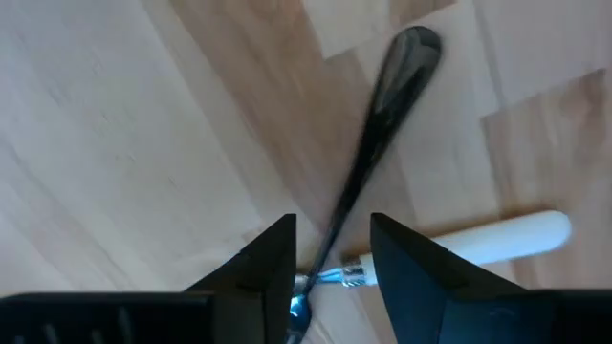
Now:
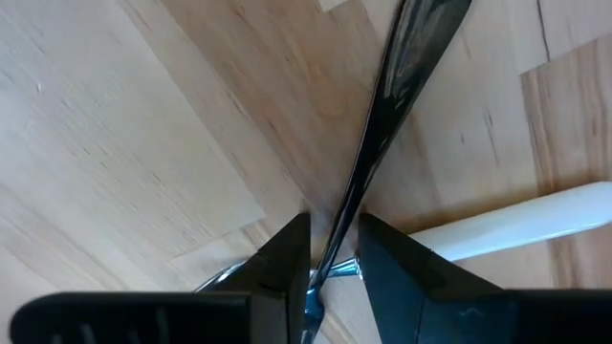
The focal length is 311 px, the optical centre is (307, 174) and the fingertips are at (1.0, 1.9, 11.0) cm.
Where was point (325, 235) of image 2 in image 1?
[316, 245]
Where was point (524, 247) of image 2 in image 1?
[491, 265]
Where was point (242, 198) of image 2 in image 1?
[243, 206]
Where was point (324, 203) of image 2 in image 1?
[317, 216]
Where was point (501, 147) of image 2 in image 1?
[467, 176]
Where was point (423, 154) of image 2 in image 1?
[403, 180]
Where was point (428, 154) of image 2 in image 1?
[407, 180]
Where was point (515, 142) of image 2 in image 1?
[479, 173]
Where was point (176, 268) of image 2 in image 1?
[182, 268]
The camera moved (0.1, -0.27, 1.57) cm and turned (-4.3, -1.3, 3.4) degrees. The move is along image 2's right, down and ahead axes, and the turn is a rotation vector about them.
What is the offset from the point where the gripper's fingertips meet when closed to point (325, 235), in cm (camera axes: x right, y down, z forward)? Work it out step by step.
Match in image 1: (316, 245)
Lens distortion: small
Without the rotation = (316, 245) rotated by (4.3, 1.3, -3.4) degrees = (326, 220)
Parallax in y = 220 - 235 = -15 px
Pixels from centre = 220 - 174 = 46 px
Depth = (focal length * move down - pixels from centre * move ahead) / parallax = (311 * (-0.27) - 46 * 1.57) / (-15) = (-83.97 - 72.22) / (-15) = -156.19 / (-15) = 10.4 cm
Right of the camera = (x - centre x) * depth / focal length = (325 - 307) * 10.4 / 311 = 0.6 cm
Down from the camera = (y - centre y) * depth / focal length = (235 - 174) * 10.4 / 311 = 2.0 cm
From the fingertips = (right, down, depth) - fingertips = (0.6, 2.0, 10.4) - (1.0, 1.9, 11.0) = (-0.4, 0.1, -0.6) cm
Would the fingertips close on that exact spot? yes
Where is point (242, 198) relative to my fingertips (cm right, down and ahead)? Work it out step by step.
Match in image 1: (243, 206)
Lens distortion: small
Without the rotation = (243, 206) rotated by (4.3, 1.3, -3.4) degrees = (252, 186)
Parallax in y = 186 - 198 = -12 px
Pixels from centre = 186 - 174 = 12 px
Depth = (focal length * move down - pixels from centre * move ahead) / parallax = (311 * (-0.27) - 12 * 1.57) / (-12) = (-83.97 - 18.84) / (-12) = -102.81 / (-12) = 8.6 cm
Right of the camera = (x - centre x) * depth / focal length = (242 - 307) * 8.6 / 311 = -1.8 cm
Down from the camera = (y - centre y) * depth / focal length = (198 - 174) * 8.6 / 311 = 0.7 cm
From the fingertips = (right, down, depth) - fingertips = (-1.8, 0.7, 8.6) - (1.0, 1.9, 11.0) = (-2.8, -1.2, -2.4) cm
Would the fingertips close on that exact spot? no
